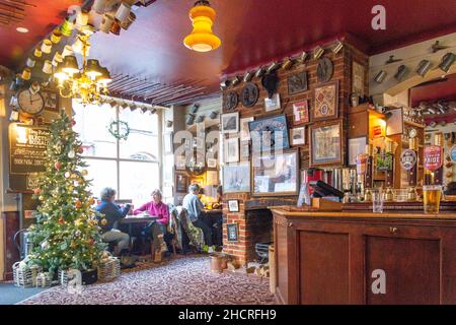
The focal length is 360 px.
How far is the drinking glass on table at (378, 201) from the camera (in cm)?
238.7
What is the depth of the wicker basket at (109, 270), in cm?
469.5
